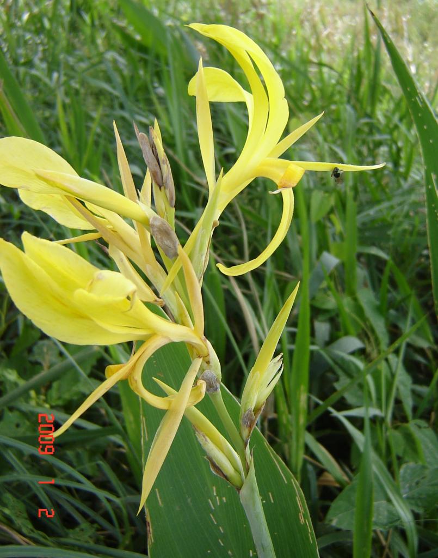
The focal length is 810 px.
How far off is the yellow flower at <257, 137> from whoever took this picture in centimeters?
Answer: 36.0 cm
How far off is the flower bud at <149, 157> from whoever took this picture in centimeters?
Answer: 34.6 cm
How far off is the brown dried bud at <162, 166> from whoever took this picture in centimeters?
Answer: 34.8 cm
